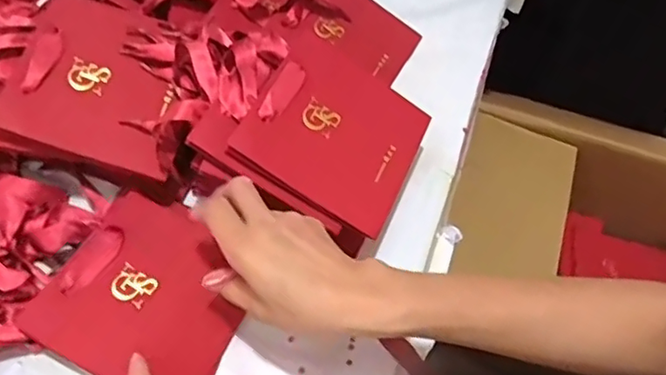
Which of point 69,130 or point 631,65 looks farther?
point 631,65

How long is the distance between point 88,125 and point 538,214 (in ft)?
2.42

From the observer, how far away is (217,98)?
0.46 m

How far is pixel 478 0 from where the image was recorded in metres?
0.68

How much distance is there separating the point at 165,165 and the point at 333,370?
0.22m

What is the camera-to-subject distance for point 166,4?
0.56m

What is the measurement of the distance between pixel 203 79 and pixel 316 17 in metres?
0.18

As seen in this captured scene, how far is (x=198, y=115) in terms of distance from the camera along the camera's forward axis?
0.46 m

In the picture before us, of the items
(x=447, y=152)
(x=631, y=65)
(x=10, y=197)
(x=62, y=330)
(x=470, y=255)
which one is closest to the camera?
(x=62, y=330)

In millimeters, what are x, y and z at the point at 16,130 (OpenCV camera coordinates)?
(-250, -45, 456)

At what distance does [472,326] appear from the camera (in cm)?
36.8

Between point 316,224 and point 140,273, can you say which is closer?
point 316,224

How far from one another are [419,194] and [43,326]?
32.9 centimetres

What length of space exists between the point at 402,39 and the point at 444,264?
0.25 m

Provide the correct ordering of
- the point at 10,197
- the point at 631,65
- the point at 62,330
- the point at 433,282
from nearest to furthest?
the point at 433,282 → the point at 62,330 → the point at 10,197 → the point at 631,65

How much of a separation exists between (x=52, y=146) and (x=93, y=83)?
0.07m

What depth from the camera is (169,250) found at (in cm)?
47.9

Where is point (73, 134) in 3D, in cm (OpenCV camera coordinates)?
(-21.0, -4.3, 46.6)

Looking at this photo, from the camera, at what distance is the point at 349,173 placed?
1.557 ft

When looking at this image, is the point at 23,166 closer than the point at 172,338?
No

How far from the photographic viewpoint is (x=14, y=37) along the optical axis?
48.8 cm

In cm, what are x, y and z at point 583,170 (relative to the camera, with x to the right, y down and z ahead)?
(38.5, -2.6, 88.4)

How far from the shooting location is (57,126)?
1.526 ft
